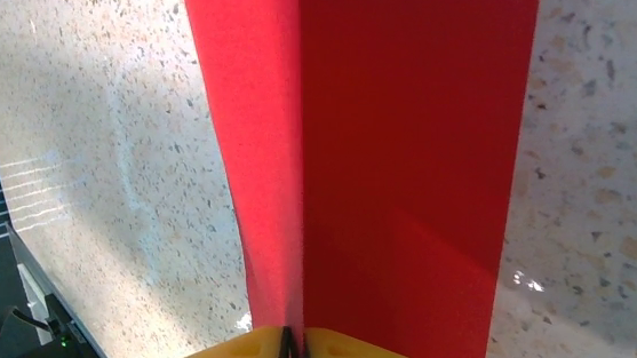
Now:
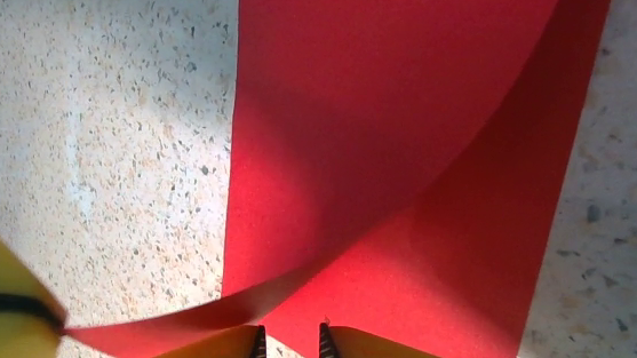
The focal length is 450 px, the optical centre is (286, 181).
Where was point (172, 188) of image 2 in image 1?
[210, 308]
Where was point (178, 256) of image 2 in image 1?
hidden
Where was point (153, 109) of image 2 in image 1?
[187, 245]
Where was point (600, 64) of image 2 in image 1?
[491, 346]
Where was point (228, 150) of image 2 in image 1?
[248, 298]
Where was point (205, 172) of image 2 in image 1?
[233, 306]
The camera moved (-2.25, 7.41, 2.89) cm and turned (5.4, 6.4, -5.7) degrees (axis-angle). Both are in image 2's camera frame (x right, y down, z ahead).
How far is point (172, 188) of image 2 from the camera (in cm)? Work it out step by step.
Match in image 1: (210, 308)
Lens distortion: small
Corrected for the turn = (210, 308) rotated by (-5.4, -6.4, 5.7) degrees = (138, 348)
Disparity in y = 348 - 188 = 160 px
Pixels from centre = 348 - 181 = 167 px
Depth = (focal length * move down - pixels from centre * move ahead) / disparity = (450 * 7.41 - 167 * 2.89) / 160 = (3334.5 - 482.63) / 160 = 2851.87 / 160 = 17.8 cm
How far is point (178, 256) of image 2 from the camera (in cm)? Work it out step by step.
Match in image 1: hidden, so can't triangulate
Estimated depth ~ 18.2 cm
